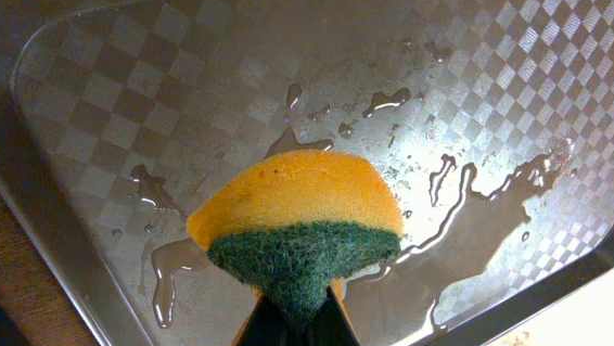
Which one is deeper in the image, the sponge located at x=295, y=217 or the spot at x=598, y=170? The spot at x=598, y=170.
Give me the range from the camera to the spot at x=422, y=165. About 216 mm.
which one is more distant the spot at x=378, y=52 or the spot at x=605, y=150 The spot at x=605, y=150.
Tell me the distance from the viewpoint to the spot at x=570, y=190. About 279 mm.
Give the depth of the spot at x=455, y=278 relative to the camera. About 264 mm.
